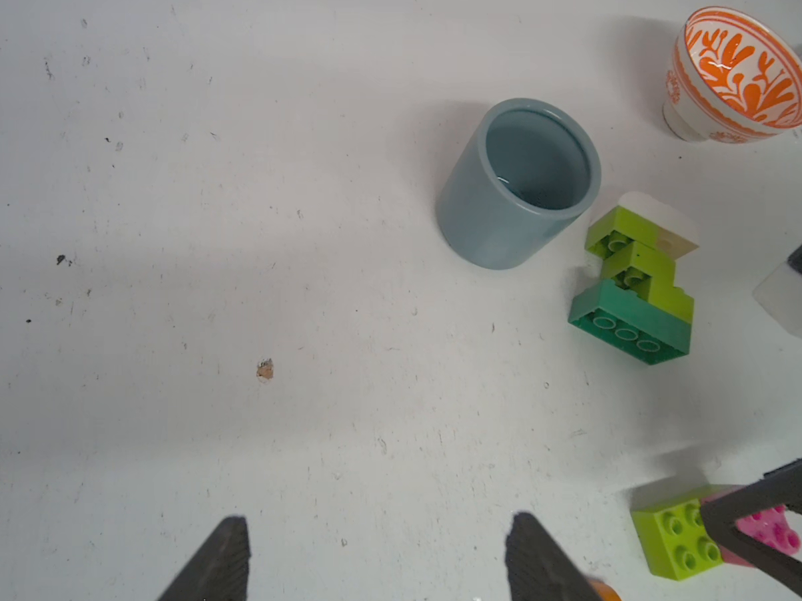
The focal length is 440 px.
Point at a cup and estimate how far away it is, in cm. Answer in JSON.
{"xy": [527, 166], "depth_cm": 29.4}
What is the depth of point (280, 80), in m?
0.332
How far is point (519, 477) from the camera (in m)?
0.260
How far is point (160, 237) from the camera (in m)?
0.270
